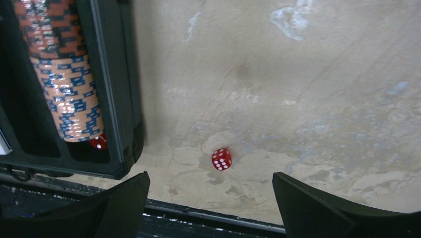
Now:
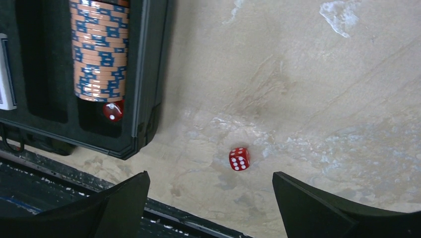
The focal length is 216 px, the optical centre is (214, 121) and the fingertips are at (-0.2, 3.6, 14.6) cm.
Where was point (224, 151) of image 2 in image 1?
[208, 153]
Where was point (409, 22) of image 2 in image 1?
[355, 19]
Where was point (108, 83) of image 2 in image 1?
[86, 124]
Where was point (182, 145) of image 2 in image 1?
[170, 153]
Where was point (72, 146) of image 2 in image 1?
[70, 173]
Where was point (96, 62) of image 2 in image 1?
[70, 110]
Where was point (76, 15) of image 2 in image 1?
[40, 74]
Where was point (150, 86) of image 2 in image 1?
[126, 114]
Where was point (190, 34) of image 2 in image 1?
[154, 56]
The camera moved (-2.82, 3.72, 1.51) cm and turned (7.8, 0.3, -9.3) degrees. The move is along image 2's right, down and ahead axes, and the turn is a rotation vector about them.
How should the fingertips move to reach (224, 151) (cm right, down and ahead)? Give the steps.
In image 1: (208, 153)
Lens distortion: small
Without the rotation = (208, 153) rotated by (-7.8, -0.3, 9.3) degrees = (199, 182)
Shift in y = 182 - 151 = 31 px
Pixels from centre = 182 - 121 = 61 px
Depth = (focal length × move down - pixels from centre × move ahead) / shift = (216 × 3.72 - 61 × 1.51) / 31 = (803.52 - 92.11) / 31 = 711.41 / 31 = 22.9 cm
Right of the camera = (x - centre x) × depth / focal length = (224 - 214) × 22.9 / 216 = 1.1 cm
Down from the camera = (y - centre y) × depth / focal length = (151 - 121) × 22.9 / 216 = 3.2 cm
From the fingertips = (right, down, depth) - fingertips = (1.1, 3.2, 22.9) - (-0.2, 3.6, 14.6) = (1.3, -0.4, 8.3) cm
Would the fingertips close on that exact spot? no
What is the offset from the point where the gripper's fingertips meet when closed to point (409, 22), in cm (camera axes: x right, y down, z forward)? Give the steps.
In image 1: (355, 19)
Lens distortion: small
Without the rotation = (355, 19) rotated by (-7.8, -0.3, 9.3) degrees = (359, 75)
Shift in y = 75 - 22 = 53 px
Pixels from centre = 75 - 121 = -46 px
Depth = (focal length × move down - pixels from centre × move ahead) / shift = (216 × 3.72 - (-46) × 1.51) / 53 = (803.52 - (-69.46)) / 53 = 872.98 / 53 = 16.5 cm
Right of the camera ≈ 15.1 cm
Down from the camera ≈ -7.7 cm
From the fingertips = (right, down, depth) - fingertips = (15.1, -7.7, 16.5) - (-0.2, 3.6, 14.6) = (15.3, -11.3, 1.9) cm
Would the fingertips close on that exact spot? no
